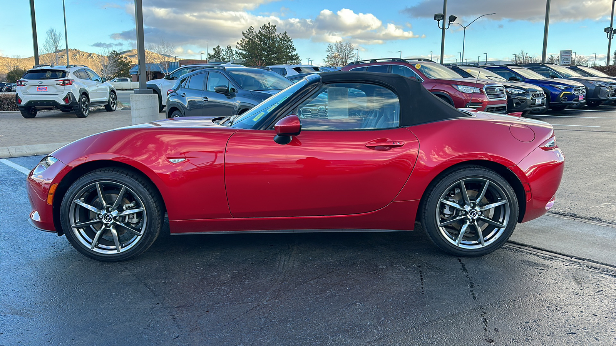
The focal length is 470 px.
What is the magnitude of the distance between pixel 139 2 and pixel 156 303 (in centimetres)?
976

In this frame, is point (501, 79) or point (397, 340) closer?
point (397, 340)

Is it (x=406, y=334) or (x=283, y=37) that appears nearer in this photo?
(x=406, y=334)

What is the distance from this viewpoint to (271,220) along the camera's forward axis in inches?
137

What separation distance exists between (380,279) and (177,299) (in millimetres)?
1366

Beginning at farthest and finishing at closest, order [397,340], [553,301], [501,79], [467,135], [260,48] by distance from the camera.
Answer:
[260,48] → [501,79] → [467,135] → [553,301] → [397,340]

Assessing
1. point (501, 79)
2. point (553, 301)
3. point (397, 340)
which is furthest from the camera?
point (501, 79)

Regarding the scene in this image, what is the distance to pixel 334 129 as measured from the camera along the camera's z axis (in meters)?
3.52

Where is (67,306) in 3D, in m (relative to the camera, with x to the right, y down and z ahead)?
(-1.49, 0.83, 2.91)

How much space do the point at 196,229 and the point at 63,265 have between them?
1052 millimetres

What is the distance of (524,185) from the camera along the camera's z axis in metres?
3.57

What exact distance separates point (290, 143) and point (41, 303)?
6.28 feet

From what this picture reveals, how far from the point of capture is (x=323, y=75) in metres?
3.67

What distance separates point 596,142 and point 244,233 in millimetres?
8558

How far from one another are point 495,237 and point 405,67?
10014mm

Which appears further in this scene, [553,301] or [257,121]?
[257,121]

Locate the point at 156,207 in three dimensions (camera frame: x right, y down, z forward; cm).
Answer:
(-112, 25, 345)

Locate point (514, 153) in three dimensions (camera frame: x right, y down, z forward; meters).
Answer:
(1.56, -0.15, 3.55)

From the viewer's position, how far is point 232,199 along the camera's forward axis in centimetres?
341

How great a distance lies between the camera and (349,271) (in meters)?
3.39

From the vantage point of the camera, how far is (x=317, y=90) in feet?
11.8

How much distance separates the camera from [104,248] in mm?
3553

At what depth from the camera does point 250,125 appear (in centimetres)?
361
